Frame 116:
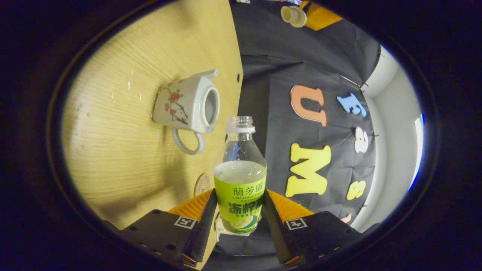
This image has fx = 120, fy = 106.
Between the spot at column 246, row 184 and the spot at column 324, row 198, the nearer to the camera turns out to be the spot at column 246, row 184.
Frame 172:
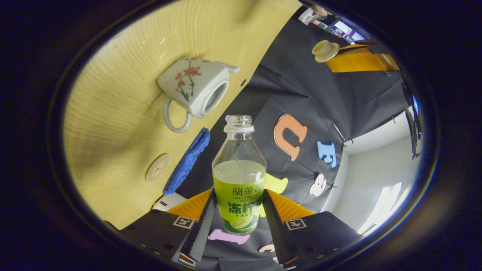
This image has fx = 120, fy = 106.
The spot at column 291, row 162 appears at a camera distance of 82.4 centimetres.
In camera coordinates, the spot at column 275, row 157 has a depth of 78.2 centimetres.
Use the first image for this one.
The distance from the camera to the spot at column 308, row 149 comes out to 65.4 centimetres.
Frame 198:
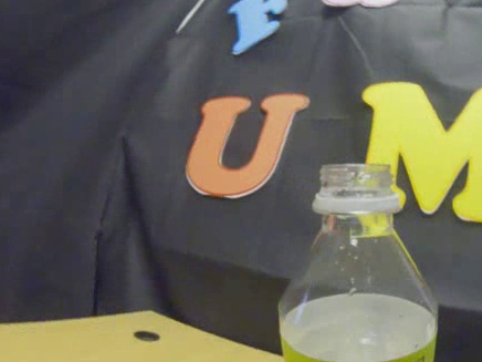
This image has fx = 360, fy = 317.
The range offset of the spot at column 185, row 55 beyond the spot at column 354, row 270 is 121.1 centimetres.
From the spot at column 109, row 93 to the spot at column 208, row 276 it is 86.4 centimetres.
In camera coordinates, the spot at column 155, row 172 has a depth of 111.5 centimetres.
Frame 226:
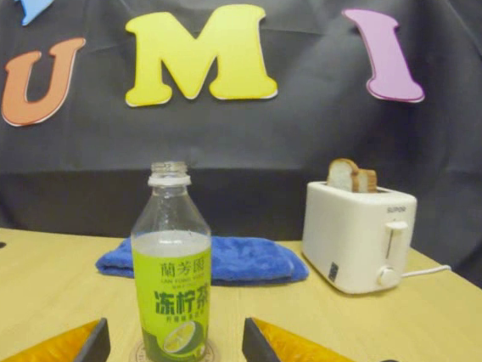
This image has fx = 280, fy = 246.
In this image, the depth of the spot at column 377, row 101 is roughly 55.4 centimetres.
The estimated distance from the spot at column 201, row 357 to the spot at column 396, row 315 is 27.8 centimetres.
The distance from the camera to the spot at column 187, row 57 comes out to 58.5 centimetres.
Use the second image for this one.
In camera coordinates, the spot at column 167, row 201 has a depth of 37.7 centimetres.
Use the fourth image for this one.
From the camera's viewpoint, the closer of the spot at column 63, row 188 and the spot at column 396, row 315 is the spot at column 396, row 315.
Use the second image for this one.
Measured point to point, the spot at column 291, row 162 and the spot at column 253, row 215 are 80.0 centimetres apart.
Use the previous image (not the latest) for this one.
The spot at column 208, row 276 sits 82.7 centimetres from the camera.
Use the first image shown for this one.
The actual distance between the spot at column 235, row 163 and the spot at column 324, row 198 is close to 86.1 centimetres.
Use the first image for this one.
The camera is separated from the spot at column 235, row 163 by 10.9 centimetres.
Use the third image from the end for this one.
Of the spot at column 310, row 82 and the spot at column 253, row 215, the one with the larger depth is the spot at column 310, row 82.
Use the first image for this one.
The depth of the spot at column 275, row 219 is 7.3 centimetres.
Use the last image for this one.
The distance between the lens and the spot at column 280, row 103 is 57.9 centimetres.
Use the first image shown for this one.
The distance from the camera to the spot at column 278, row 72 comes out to 80.5 centimetres.
